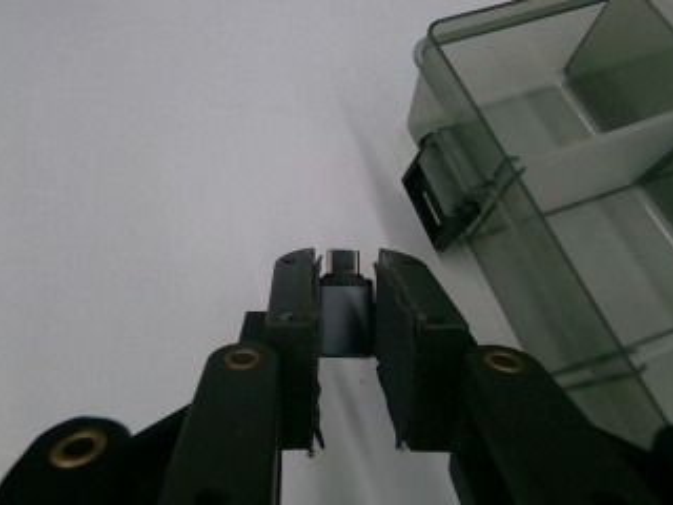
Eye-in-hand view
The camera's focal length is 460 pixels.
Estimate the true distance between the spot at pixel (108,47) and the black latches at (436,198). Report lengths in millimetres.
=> 144 mm
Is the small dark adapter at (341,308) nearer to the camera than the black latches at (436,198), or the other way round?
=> the small dark adapter
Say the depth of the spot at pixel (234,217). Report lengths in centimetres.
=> 14.9 cm
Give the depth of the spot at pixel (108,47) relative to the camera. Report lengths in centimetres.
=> 17.7 cm
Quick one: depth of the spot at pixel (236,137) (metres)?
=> 0.162 m
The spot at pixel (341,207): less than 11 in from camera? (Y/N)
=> Y
